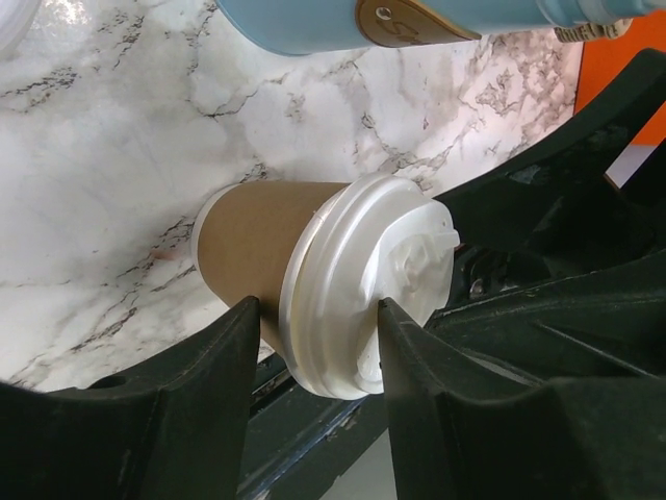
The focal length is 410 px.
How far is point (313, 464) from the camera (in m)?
0.319
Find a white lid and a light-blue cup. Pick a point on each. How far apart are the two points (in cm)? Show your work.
White lid: pixel (380, 242), depth ≈ 13.5 cm
Light-blue cup: pixel (285, 26), depth ≈ 17.6 cm
Offset in the image plane ≈ 10.2 cm
Depth offset = 17.6 - 13.5 = 4.1 cm
Total distance = √(offset in the image plane² + depth offset²) = √(10.2² + 4.1²) = 11.0 cm
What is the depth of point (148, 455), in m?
0.060
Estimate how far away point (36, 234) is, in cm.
15.5
